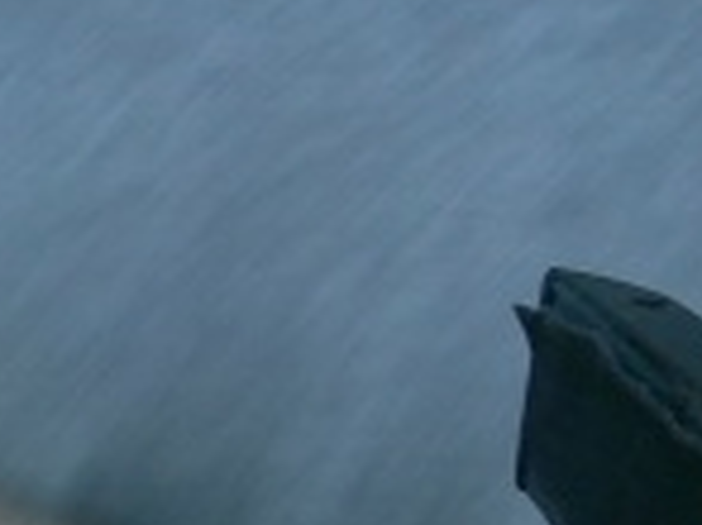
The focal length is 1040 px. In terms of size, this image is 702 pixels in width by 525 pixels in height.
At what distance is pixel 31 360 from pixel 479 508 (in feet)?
0.203

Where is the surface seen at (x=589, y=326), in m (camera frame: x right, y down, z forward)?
(0.021, 0.006, 0.100)

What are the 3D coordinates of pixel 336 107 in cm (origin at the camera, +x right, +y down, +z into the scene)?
(-0.3, -2.4, 16.5)

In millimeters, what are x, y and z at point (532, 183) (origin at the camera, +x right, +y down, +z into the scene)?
(26, -11, 160)

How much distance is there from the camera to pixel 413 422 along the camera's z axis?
0.137m

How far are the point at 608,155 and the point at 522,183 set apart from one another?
0.047 feet

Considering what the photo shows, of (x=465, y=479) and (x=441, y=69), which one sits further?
(x=441, y=69)

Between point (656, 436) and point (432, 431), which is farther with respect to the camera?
point (432, 431)

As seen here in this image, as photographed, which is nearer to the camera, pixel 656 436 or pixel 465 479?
pixel 656 436

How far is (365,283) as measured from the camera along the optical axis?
14.8 cm

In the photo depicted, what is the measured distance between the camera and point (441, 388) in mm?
141

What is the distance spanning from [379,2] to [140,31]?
39mm

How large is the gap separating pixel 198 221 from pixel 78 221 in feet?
0.057

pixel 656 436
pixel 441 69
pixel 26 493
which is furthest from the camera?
pixel 441 69

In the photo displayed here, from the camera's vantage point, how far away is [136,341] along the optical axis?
0.139 m

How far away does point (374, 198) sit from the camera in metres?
0.156

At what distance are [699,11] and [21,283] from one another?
0.384 feet

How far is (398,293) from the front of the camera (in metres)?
0.148

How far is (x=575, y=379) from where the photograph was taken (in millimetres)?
99

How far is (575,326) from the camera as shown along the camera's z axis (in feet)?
0.332

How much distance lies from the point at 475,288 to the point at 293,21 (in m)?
0.056

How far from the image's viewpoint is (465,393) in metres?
0.141

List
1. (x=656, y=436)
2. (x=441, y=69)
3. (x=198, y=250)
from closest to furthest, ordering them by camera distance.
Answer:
(x=656, y=436) → (x=198, y=250) → (x=441, y=69)
